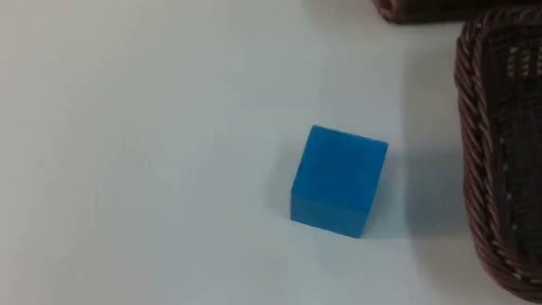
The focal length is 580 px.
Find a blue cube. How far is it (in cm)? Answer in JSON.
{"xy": [333, 189], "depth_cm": 35.0}
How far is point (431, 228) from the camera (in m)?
0.39
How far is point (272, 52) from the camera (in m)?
0.45
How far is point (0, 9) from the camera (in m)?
0.48
